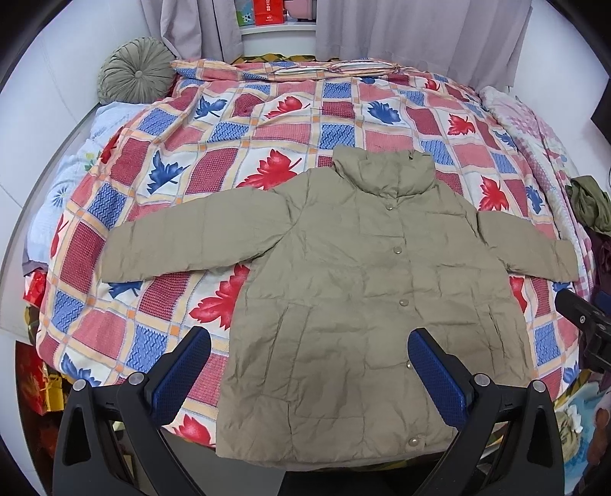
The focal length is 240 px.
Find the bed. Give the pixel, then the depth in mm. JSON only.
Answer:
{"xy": [267, 115], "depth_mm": 574}

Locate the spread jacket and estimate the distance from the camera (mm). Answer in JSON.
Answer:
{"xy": [343, 285], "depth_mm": 383}

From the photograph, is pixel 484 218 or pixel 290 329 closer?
pixel 290 329

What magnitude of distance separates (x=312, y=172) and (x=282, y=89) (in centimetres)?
42.2

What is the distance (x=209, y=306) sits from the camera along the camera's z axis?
382 mm

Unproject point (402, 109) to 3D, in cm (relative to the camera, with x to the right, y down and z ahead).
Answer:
(31.2, -50.1, 61.5)

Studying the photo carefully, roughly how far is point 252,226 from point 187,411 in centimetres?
34.7

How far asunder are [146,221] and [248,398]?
42.5 centimetres

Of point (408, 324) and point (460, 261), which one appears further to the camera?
point (460, 261)

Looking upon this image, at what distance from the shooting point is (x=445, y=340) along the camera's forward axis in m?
0.327

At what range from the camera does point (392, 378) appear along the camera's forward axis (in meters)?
0.299

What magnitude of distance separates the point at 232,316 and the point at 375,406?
0.885 ft

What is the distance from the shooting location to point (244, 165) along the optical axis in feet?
1.674

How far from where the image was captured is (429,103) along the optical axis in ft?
2.063

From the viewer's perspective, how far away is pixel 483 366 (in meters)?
0.295

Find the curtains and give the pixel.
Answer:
[401,34]

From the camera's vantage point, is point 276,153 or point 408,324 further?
point 276,153

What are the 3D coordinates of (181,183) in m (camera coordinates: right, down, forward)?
(-0.307, -0.188, 0.491)

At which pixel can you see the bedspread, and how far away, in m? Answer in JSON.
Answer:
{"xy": [236, 126], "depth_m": 0.554}

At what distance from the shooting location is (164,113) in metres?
0.503

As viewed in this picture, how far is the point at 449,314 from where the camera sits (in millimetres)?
350
